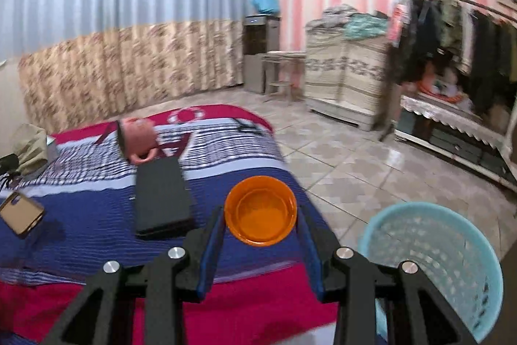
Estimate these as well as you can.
If the pink mug is going to bump into the orange cap at x=260, y=210 by moving sideways, it has to move which way in the picture, left or right?
[a] right
[b] left
[a]
Suppose the image were accidentally flipped horizontally. Would the orange cap at x=260, y=210 then show up to the left or right of the pink mug?
[a] right
[b] left
[b]
Measured horizontally, which side edge of the photo is a longer distance from the black case at x=162, y=197: right or left?
[a] right
[b] left
[a]
Cropping in from just one edge, from which edge, bottom or top, would the pink mug survive longer than the orange cap at x=260, y=210?
[a] top
[b] bottom
[b]
To shove the black case at x=162, y=197 toward the middle of the image, which side of it do you press on, left or right?
[a] right
[b] left
[b]
